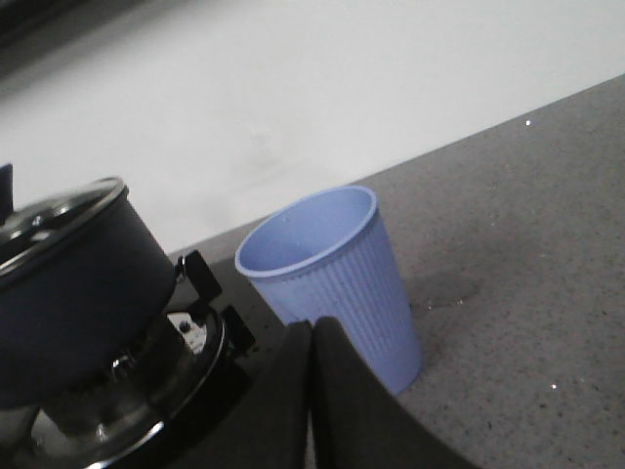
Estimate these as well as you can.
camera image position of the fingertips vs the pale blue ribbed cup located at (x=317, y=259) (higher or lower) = lower
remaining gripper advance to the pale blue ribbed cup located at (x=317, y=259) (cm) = 9.5
